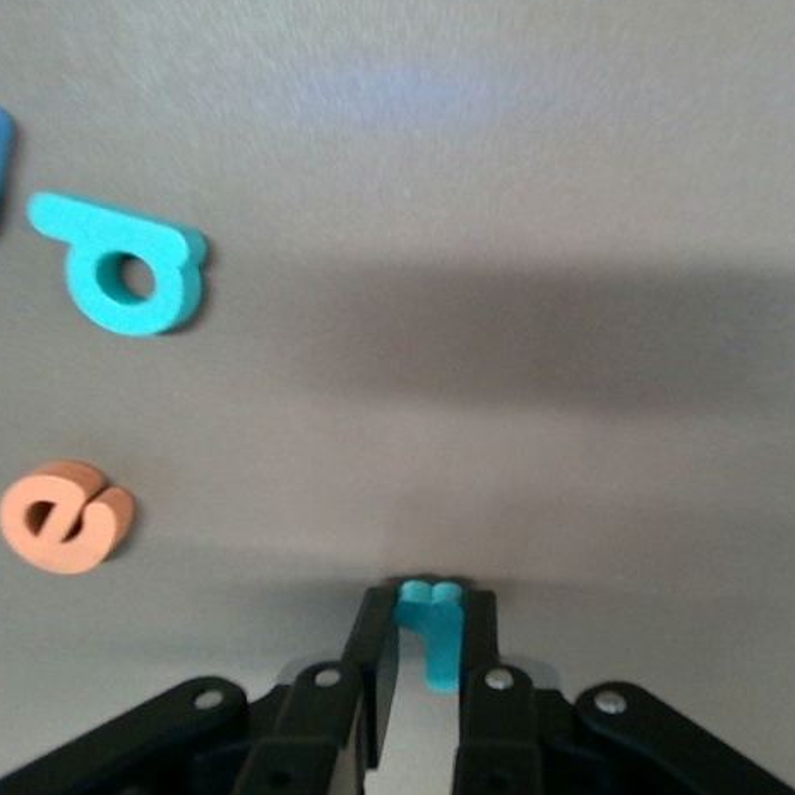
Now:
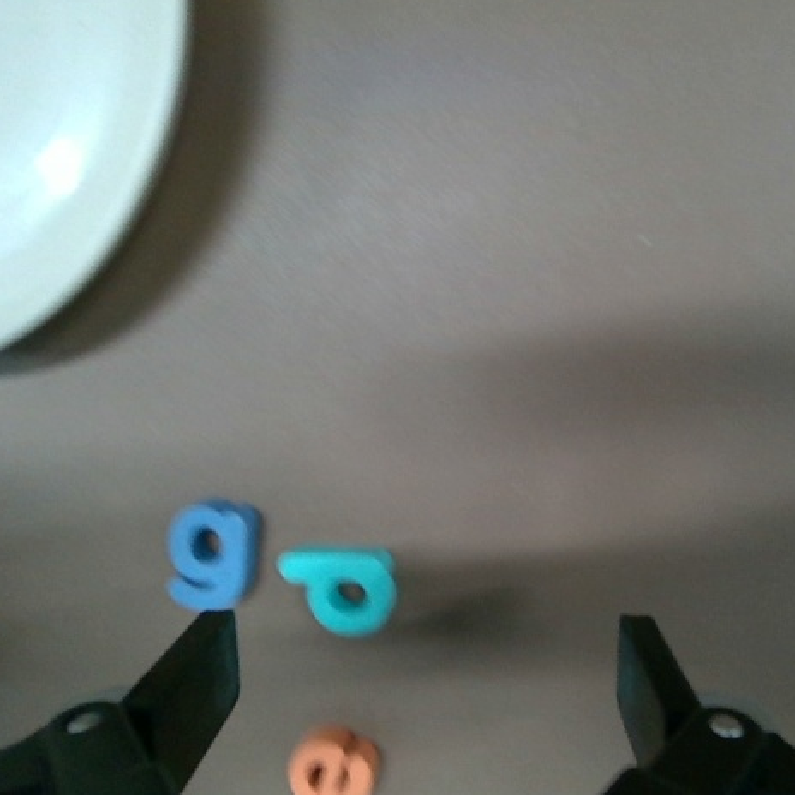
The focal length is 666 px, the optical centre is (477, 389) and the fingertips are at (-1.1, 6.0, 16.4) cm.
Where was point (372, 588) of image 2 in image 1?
[166, 279]
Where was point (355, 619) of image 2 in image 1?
[131, 315]
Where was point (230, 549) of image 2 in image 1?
out of view
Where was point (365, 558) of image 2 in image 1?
[165, 233]
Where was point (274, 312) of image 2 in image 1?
out of view
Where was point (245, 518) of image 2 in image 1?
out of view
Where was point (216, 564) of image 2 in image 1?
out of view
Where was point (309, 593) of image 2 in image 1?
[69, 260]
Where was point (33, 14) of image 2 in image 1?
out of view
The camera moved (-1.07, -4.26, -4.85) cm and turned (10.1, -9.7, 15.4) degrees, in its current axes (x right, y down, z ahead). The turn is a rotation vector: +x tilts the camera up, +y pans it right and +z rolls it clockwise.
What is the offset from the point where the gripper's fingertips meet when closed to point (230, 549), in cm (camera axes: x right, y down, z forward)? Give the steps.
In image 1: out of view, so can't triangulate
Depth by eye ≈ 19.3 cm
Right of the camera = (x − centre x) × depth / focal length = (230 − 477) × 19.3 / 666 = -7.2 cm
Down from the camera = (y − centre y) × depth / focal length = (549 − 389) × 19.3 / 666 = 4.6 cm
From the fingertips = (right, down, depth) − fingertips = (-7.2, 4.6, 19.3) − (-1.1, 6.0, 16.4) = (-6.1, -1.4, 2.9) cm
Between the fingers? no
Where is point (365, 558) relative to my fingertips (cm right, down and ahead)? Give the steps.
In image 1: (165, 233)
Lens distortion: small
With the camera's turn undone = (165, 233) rotated by (-10.1, 9.7, -15.4) degrees = (284, 425)
Shift in y = 425 − 558 = -133 px
Pixels from centre = 425 − 389 = 36 px
Depth = (focal length × move down − pixels from centre × move ahead) / shift = (666 × (-4.26) − 36 × (-4.85)) / (-133) = (-2837.16 − (-174.6)) / (-133) = -2662.56 / (-133) = 20.0 cm
Right of the camera = (x − centre x) × depth / focal length = (365 − 477) × 20.0 / 666 = -3.4 cm
Down from the camera = (y − centre y) × depth / focal length = (558 − 389) × 20.0 / 666 = 5.1 cm
From the fingertips = (right, down, depth) − fingertips = (-3.4, 5.1, 20.0) − (-1.1, 6.0, 16.4) = (-2.3, -0.9, 3.6) cm
Between the fingers? no
